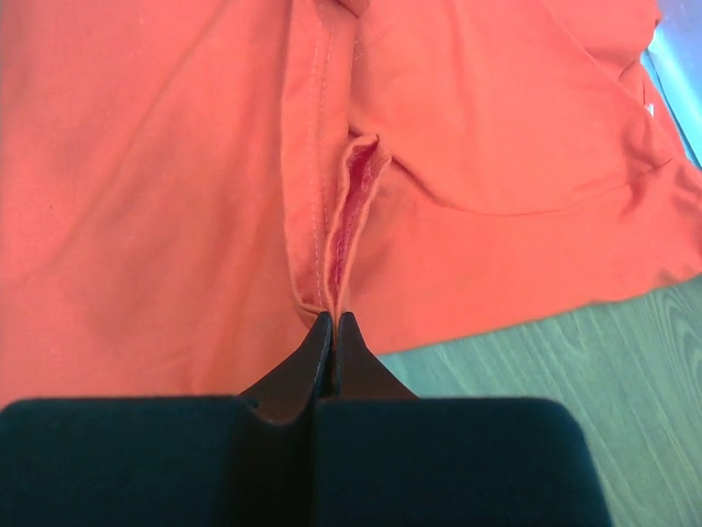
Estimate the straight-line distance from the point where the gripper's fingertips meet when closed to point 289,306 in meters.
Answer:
0.075

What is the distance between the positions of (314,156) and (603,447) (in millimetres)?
248

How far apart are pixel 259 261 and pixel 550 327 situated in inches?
7.02

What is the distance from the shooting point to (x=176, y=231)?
0.212 meters

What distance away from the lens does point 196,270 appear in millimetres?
214

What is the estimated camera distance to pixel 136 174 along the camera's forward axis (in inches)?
8.21

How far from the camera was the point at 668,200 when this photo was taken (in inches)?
10.78

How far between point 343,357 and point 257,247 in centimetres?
13.2

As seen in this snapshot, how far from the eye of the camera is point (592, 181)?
0.879 feet

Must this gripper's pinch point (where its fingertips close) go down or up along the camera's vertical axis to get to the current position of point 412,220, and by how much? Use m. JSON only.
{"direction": "up", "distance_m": 0.046}

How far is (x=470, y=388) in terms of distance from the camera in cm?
24.9

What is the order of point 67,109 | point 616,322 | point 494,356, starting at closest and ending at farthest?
point 67,109, point 494,356, point 616,322

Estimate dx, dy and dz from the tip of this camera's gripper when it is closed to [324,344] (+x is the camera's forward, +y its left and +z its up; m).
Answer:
(-0.036, 0.002, -0.001)

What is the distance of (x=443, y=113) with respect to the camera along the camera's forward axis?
0.251 metres

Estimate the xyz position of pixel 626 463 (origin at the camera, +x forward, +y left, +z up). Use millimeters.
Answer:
(271, -173, -125)

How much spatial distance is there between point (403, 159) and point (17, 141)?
0.618 feet

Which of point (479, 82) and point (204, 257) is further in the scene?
point (479, 82)

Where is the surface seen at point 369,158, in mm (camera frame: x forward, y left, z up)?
(226, -8, 56)

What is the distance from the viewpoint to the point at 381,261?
9.45 inches

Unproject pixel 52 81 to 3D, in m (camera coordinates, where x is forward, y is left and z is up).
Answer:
(0.205, 0.144, 0.088)

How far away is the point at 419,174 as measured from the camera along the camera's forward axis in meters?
0.241

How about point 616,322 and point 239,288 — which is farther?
point 616,322

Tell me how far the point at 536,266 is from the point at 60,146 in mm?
263

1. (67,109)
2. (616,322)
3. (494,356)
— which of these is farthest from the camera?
(616,322)

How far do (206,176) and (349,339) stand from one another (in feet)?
0.460

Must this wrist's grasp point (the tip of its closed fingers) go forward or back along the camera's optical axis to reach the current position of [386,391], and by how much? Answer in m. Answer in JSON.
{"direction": "back", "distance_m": 0.067}

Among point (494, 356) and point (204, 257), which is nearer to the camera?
point (204, 257)
